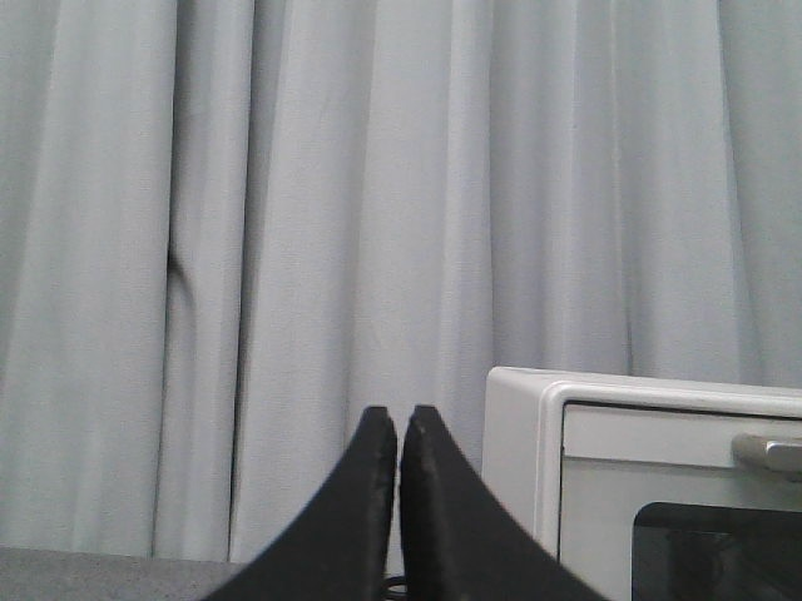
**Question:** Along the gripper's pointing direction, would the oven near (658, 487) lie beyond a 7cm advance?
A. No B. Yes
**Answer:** B.

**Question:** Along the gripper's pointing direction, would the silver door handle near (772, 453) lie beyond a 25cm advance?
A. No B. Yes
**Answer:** A.

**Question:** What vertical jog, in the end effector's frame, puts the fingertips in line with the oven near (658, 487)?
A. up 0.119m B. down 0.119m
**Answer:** B.

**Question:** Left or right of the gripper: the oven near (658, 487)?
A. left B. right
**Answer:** B.

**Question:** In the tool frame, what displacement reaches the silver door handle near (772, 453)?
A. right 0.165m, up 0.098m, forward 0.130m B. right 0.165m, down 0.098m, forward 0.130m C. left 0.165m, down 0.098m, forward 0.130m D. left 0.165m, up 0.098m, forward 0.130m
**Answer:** B.

